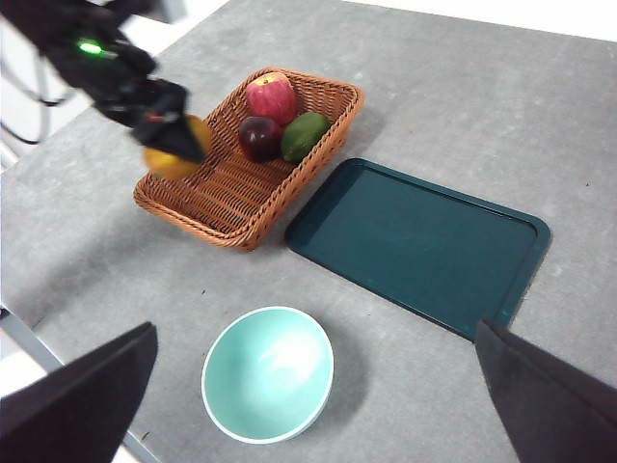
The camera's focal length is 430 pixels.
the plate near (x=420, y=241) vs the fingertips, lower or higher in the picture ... higher
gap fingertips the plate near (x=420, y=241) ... 38.5 centimeters
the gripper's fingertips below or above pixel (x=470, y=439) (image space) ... above
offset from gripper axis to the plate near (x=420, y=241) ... right: 11.8 centimeters, then down: 11.7 centimeters
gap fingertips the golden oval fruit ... 38.6 centimeters
